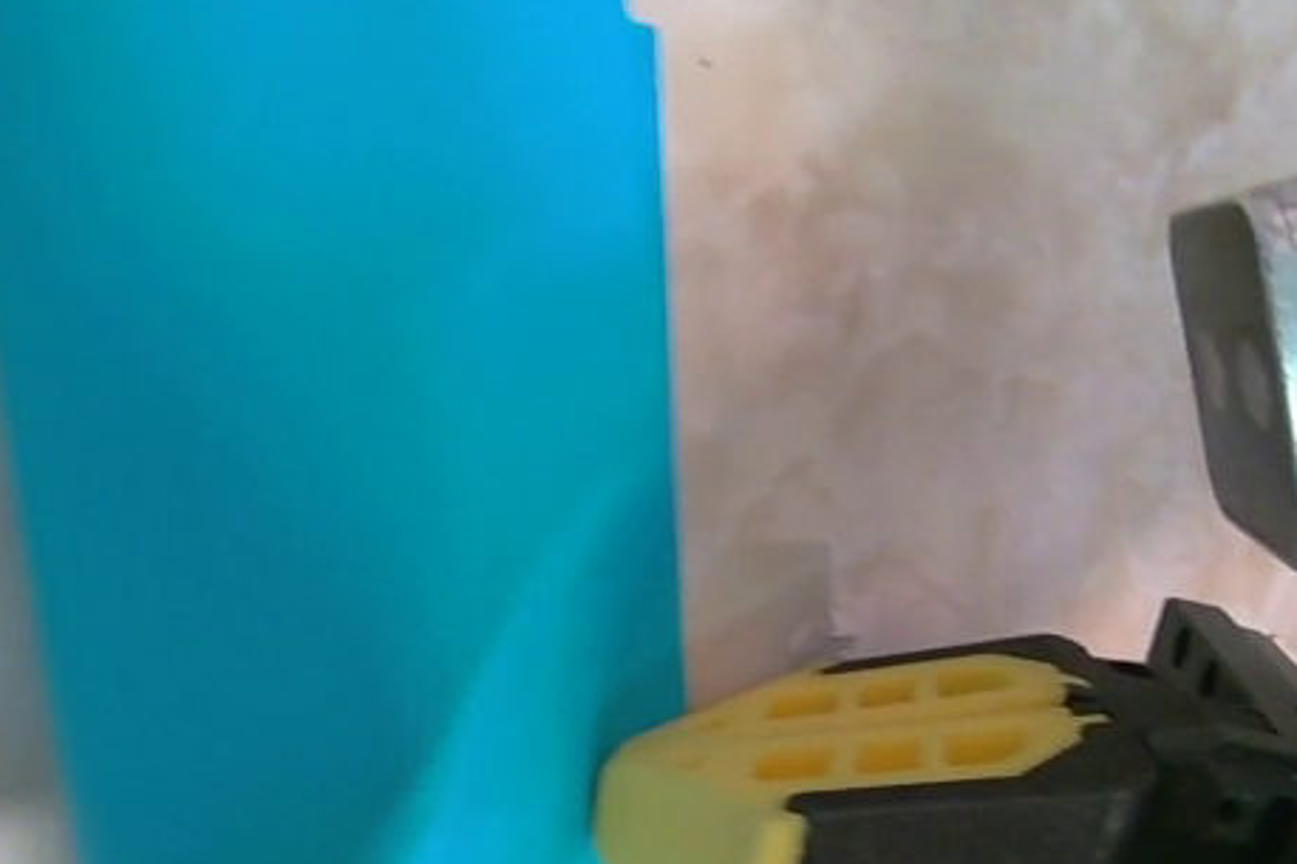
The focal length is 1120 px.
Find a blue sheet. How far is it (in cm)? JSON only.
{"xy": [310, 160], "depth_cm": 11.6}
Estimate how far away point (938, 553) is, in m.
0.199
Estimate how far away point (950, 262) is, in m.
0.189
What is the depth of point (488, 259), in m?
0.131
